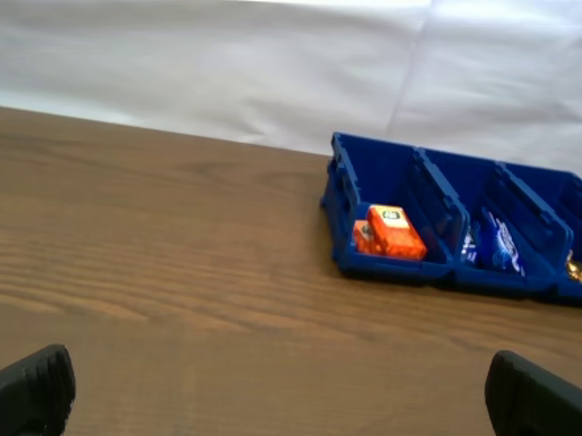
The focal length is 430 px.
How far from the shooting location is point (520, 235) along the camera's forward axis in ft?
1.427

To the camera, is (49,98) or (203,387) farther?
(49,98)

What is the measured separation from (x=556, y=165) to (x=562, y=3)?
23.1 centimetres

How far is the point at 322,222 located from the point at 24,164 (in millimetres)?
329

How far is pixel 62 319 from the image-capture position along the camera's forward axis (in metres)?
0.294

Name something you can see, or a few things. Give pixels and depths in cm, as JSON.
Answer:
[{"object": "white backdrop", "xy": [188, 60], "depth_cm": 53.8}]

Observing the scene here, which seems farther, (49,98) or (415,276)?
(49,98)

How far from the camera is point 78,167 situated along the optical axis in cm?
46.6

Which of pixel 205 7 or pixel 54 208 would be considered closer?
pixel 54 208

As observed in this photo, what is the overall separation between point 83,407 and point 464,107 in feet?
1.849

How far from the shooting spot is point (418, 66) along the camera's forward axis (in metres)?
0.557

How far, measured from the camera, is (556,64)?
22.39 inches

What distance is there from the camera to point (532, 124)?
0.615 meters

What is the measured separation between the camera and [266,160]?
1.887ft

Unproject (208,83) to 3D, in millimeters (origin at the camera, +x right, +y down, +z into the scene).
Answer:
(-108, -175, 555)

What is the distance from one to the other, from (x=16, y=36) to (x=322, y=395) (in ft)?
1.798

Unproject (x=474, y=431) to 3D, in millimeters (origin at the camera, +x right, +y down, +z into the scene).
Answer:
(121, 142, 288)

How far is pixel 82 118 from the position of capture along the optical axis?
22.56 inches
